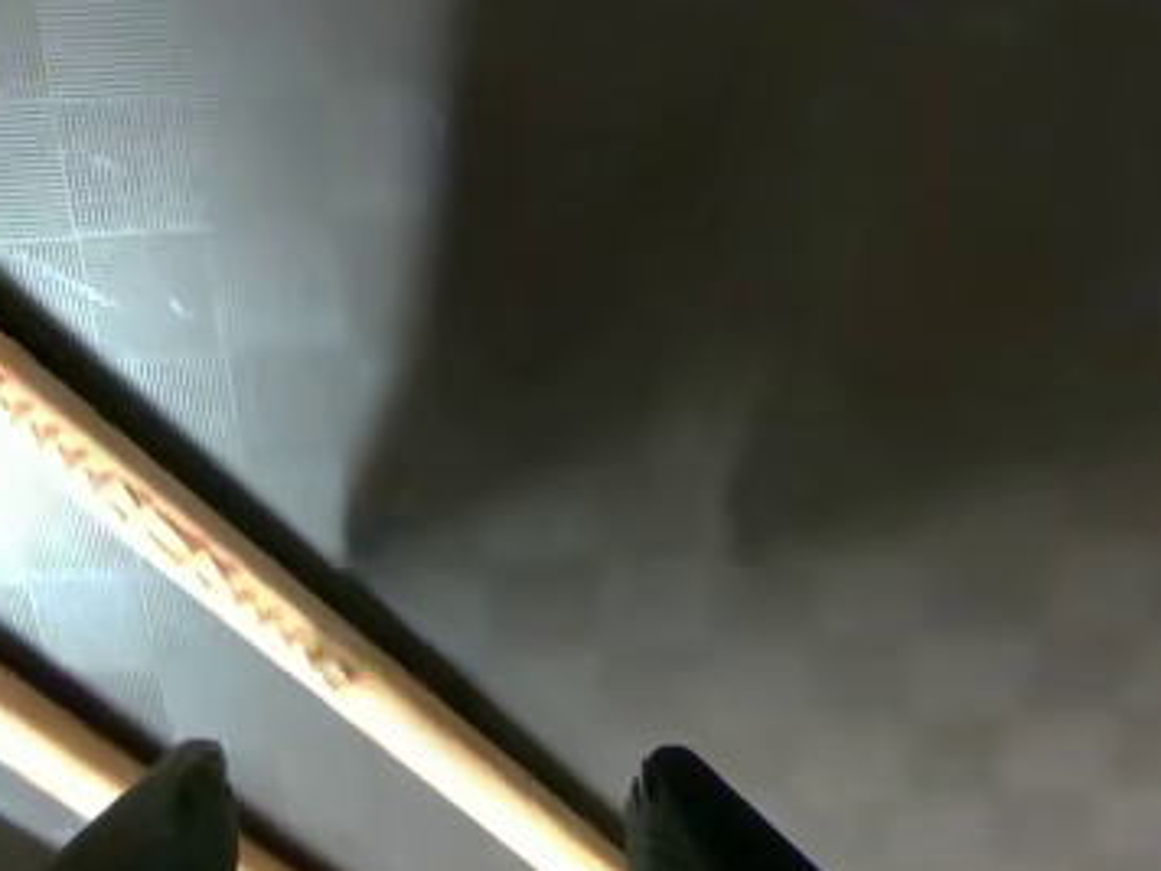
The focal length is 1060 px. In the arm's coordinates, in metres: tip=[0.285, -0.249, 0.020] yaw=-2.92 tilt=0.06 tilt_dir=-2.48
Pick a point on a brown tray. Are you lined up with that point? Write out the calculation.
Brown tray: at (950, 327)
Going straight down, the gripper lands at: (414, 619)
Gap right in the image ≈ 0.054 m
Gap up in the image ≈ 0.036 m
Image right, in the arm's axes = (cos(yaw), sin(yaw)) = (cos(-2.92), sin(-2.92)) = (-0.976, -0.220)
Image up, in the arm's axes = (-sin(yaw), cos(yaw)) = (0.220, -0.976)
Move = gap right × image right + gap up × image up = 0.054 × (-0.976, -0.220) + 0.036 × (0.220, -0.976) = (-0.045, -0.047) m
Goal = tip + move = (0.285, -0.249) + (-0.045, -0.047) = (0.240, -0.296) m
Length of the move = √((-0.045)² + (-0.047)²) = 0.065 m
Lined up (within 0.02 m)? 0.065 ≥ 0.02, so no
